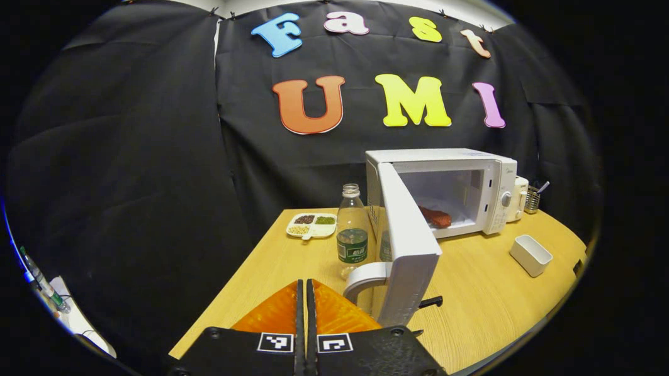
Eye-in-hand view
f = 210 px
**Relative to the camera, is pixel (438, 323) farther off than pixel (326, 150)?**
nope

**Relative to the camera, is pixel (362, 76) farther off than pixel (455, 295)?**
yep

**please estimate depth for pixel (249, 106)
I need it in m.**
~0.724 m

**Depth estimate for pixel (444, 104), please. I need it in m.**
~0.762 m

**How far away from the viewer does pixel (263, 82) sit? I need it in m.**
~0.715 m

